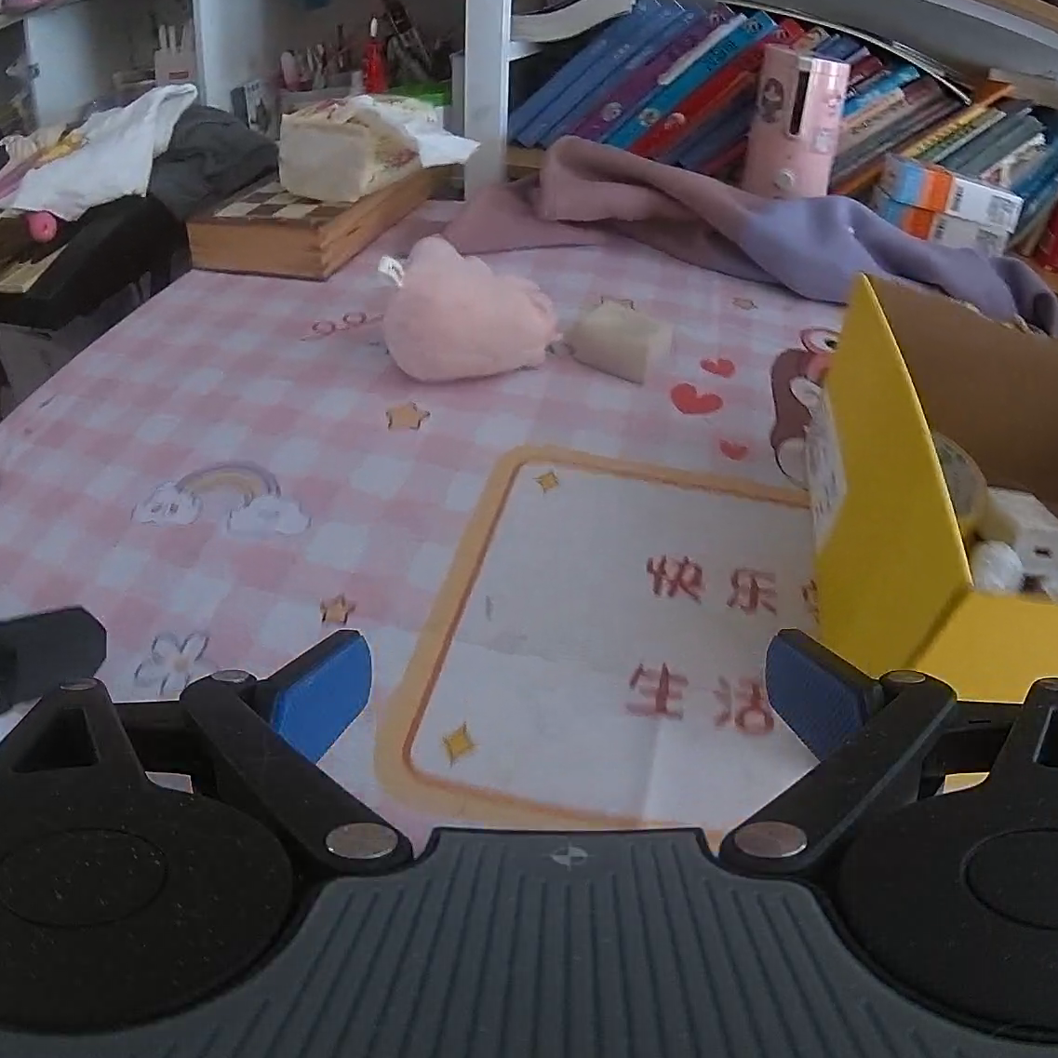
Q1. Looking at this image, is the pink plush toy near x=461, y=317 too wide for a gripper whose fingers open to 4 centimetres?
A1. Yep.

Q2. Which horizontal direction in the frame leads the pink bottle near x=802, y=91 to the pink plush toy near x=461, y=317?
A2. Left.

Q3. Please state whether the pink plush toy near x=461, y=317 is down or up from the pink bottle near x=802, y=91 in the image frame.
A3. Down.

